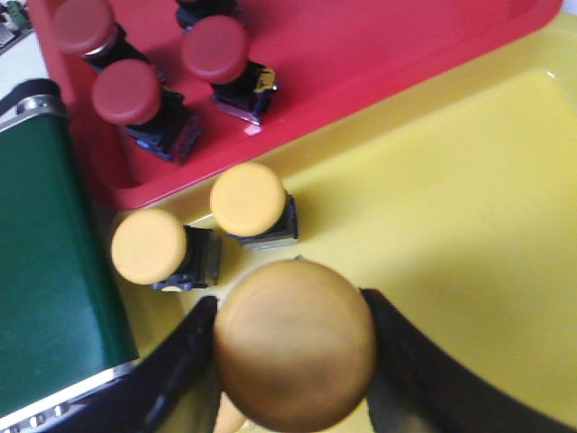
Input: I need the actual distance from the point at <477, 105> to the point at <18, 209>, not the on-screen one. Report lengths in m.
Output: Estimated: 0.284 m.
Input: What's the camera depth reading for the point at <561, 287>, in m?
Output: Maybe 0.260 m.
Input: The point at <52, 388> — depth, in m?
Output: Approximately 0.219 m.
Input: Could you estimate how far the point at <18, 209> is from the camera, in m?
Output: It's about 0.244 m away.
